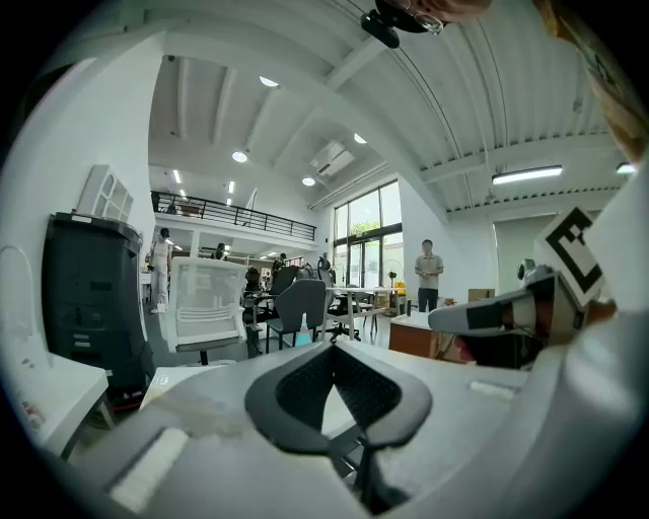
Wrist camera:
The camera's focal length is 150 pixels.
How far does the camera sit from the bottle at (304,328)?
57.4 cm
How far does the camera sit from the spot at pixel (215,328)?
76.2 cm
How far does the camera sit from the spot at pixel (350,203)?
568.1 cm
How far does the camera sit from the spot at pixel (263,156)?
499.4 cm
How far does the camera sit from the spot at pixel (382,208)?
459.0 cm
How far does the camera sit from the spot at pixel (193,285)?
66.8 cm
